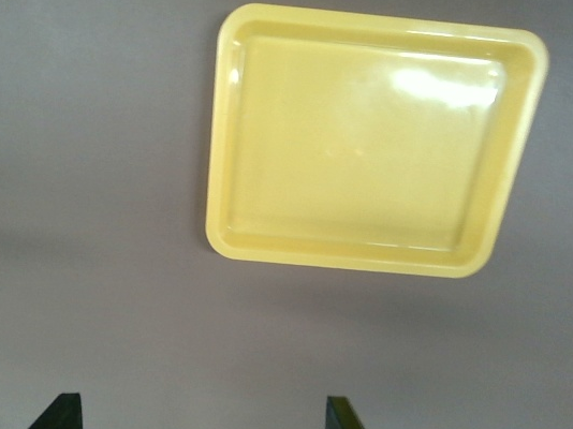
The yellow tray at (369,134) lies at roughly 0.46 metres from the camera.
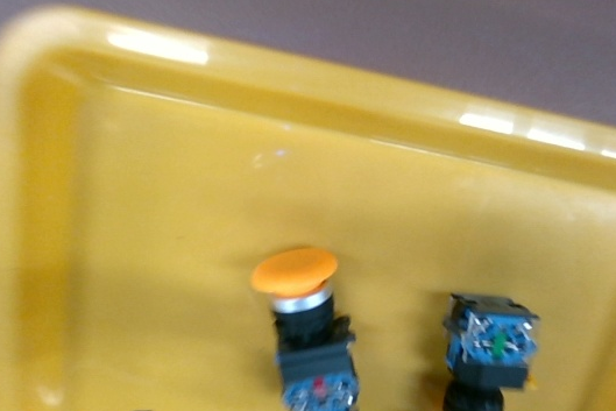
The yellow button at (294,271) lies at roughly 0.20 metres from the camera.
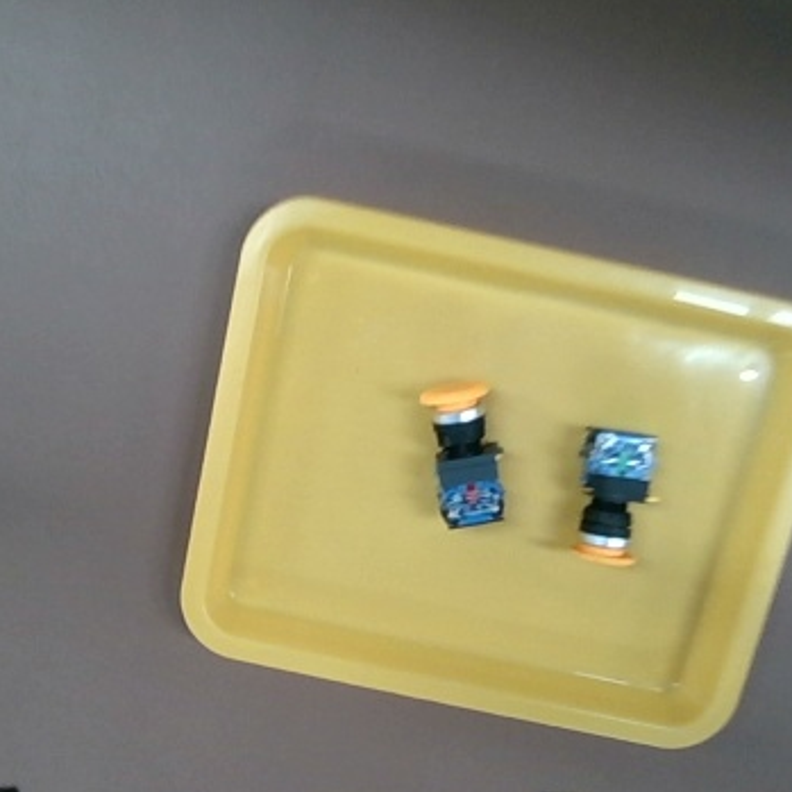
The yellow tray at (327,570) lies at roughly 0.53 metres from the camera.
